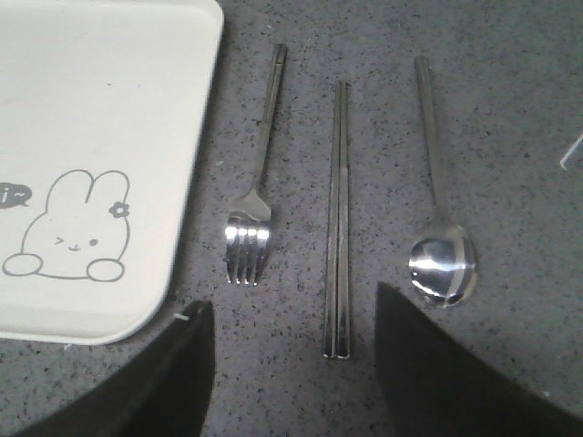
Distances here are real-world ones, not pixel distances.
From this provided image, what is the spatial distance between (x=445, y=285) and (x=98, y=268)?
190 mm

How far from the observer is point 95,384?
0.731 ft

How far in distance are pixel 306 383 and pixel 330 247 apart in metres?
0.074

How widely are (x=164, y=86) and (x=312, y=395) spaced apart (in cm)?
22.1

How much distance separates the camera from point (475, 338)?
0.230 m

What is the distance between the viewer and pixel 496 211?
265 mm

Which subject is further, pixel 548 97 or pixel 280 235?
pixel 548 97

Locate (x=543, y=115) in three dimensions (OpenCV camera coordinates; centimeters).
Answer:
(16.8, -6.1, 29.9)

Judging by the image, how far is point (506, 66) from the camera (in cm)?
32.0

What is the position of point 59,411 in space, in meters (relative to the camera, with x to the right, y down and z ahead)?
(-0.035, 0.031, 0.069)

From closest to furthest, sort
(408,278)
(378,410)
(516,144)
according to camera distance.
(378,410), (408,278), (516,144)

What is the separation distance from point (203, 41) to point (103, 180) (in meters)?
0.130

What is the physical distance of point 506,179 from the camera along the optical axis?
0.903 ft

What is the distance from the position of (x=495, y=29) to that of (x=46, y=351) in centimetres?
36.2

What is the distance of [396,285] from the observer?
9.61 inches

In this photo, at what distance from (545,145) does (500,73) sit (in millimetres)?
64

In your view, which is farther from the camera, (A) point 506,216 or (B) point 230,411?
(A) point 506,216

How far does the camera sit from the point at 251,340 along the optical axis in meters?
0.231

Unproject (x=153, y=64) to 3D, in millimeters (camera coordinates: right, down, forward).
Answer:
(-97, -103, 322)

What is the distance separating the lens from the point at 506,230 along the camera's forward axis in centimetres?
25.9

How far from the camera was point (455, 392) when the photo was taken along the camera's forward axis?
0.071 metres

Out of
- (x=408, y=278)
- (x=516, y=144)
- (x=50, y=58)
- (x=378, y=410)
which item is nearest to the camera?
(x=378, y=410)

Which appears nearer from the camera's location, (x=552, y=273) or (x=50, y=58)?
(x=552, y=273)
